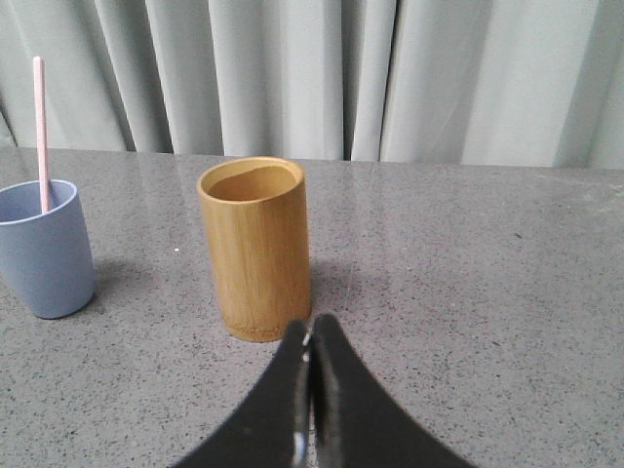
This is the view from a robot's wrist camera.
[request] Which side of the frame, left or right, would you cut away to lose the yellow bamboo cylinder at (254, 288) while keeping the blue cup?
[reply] Right
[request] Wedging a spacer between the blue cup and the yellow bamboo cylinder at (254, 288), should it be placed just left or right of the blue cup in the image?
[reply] Right
